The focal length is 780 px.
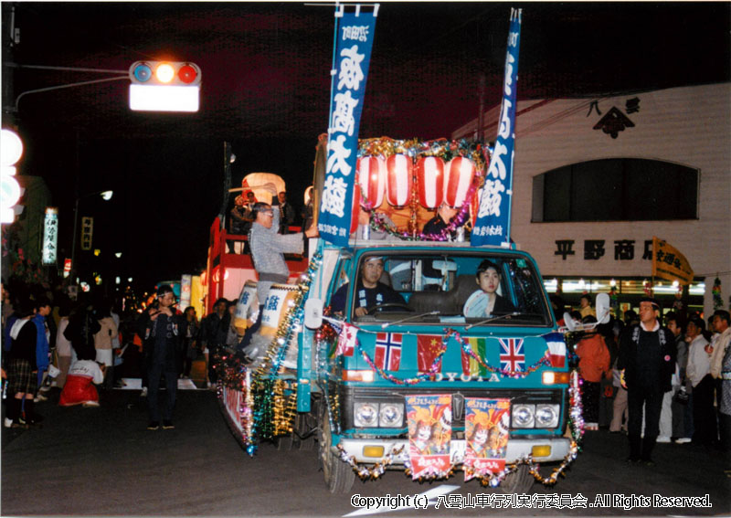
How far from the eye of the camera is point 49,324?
1529 cm

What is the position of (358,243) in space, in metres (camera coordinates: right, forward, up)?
(-0.07, 7.91, 0.16)

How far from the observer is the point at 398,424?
642 cm

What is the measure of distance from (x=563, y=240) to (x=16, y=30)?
681 inches

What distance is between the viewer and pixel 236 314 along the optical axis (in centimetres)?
1068

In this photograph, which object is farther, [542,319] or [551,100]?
[551,100]

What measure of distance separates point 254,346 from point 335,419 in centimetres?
280

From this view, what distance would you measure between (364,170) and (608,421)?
720cm

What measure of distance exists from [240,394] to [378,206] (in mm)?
2595

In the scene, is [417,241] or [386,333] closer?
[386,333]

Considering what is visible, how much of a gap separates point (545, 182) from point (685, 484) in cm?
1915

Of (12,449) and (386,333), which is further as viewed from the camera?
(12,449)

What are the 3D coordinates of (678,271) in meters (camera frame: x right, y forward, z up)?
(7.19, 17.89, -0.29)

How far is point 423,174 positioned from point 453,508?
355 centimetres

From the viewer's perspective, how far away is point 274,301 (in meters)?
8.85

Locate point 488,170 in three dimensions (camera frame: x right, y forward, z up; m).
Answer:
(1.35, 8.53, 0.97)

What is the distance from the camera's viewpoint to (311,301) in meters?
6.73

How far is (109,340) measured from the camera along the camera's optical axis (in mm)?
14648

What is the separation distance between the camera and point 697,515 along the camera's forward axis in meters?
6.73

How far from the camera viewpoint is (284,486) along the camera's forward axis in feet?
24.5

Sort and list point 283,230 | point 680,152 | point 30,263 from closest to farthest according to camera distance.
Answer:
point 283,230, point 680,152, point 30,263

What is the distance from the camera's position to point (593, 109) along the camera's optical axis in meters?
25.1

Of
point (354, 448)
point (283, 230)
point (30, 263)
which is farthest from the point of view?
point (30, 263)
